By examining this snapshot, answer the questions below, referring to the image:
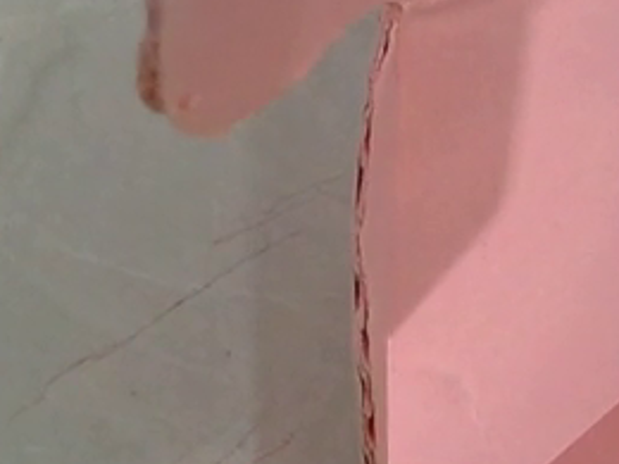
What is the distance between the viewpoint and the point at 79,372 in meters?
0.189

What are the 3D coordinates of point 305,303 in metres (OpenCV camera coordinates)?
(-0.001, 0.016, 0.211)

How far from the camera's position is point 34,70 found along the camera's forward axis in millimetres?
209

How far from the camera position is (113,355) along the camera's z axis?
0.630 ft

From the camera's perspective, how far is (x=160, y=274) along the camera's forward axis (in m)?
0.202

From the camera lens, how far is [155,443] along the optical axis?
188mm

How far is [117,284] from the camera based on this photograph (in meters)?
0.198

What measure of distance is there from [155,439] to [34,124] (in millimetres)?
72

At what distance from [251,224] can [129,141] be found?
0.033 m

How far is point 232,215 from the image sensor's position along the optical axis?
212mm

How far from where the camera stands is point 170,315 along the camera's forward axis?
199 mm

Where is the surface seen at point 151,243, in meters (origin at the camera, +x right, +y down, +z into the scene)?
(-0.034, 0.002, 0.203)

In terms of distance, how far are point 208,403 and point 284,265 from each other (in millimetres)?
36

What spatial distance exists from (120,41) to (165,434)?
3.58 inches

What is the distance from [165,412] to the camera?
19.1cm

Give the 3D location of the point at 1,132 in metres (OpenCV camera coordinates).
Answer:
(-0.065, -0.021, 0.201)
